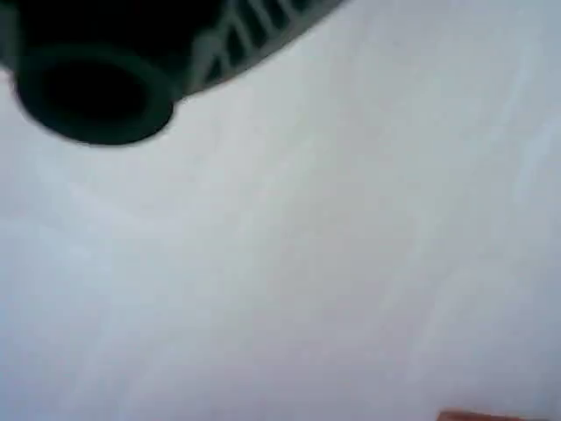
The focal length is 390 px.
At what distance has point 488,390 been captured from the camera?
28.6 centimetres

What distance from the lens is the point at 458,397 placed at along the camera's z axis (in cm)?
28.6

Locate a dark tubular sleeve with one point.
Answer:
[97,92]
